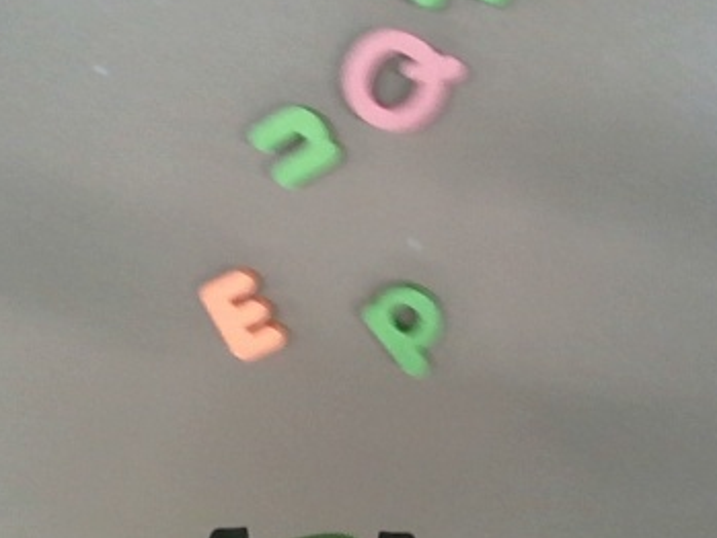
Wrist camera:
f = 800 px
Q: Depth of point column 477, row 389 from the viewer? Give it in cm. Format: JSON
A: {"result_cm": 30.7}
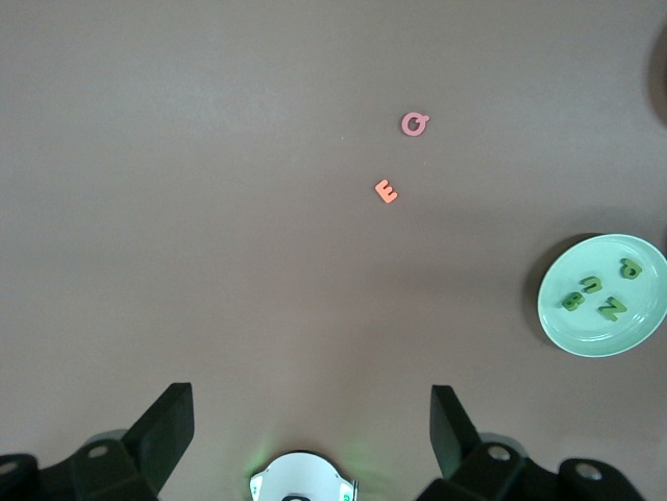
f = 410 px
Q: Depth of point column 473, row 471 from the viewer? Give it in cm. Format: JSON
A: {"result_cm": 9.8}
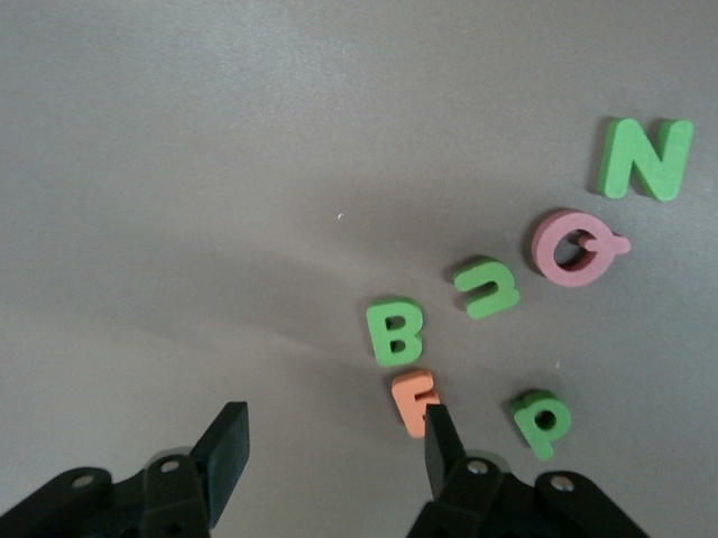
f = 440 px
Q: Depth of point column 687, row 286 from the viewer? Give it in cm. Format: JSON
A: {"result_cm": 19.5}
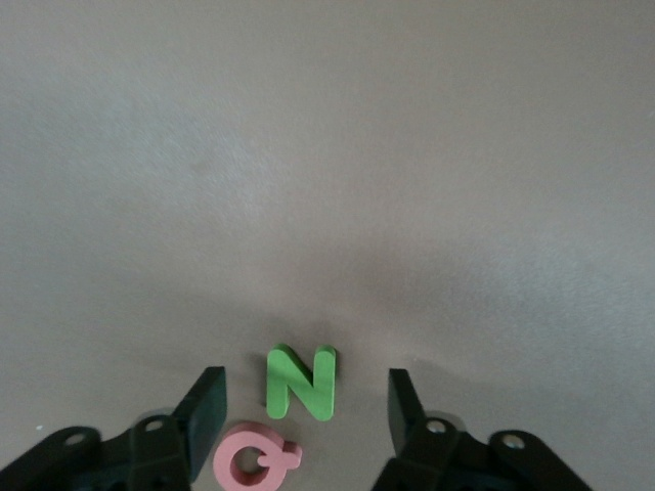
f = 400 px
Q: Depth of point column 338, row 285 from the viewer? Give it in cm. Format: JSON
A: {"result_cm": 17.6}
